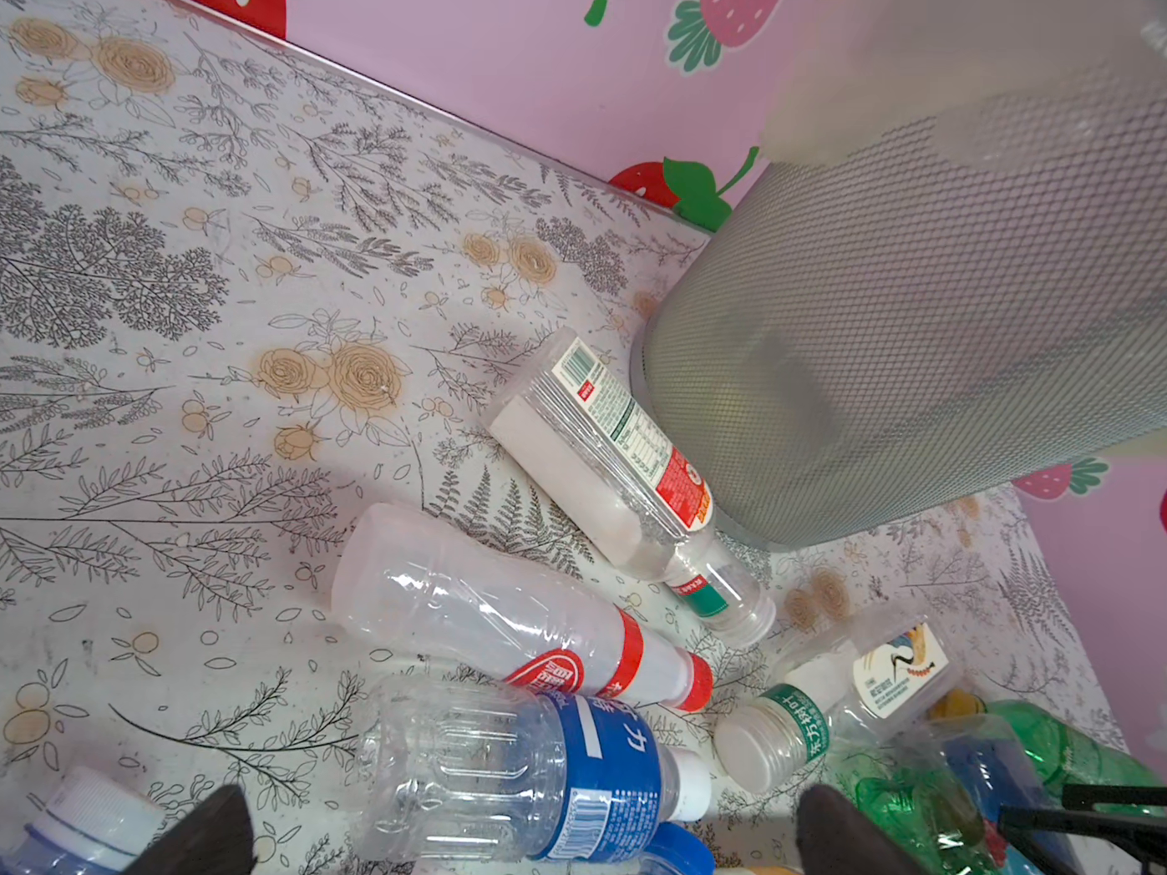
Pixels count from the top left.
the barcoded bottle at x=494, y=771 observed depth - 21.1 cm
the barcoded bottle at x=494, y=771 length estimate - 16.5 cm
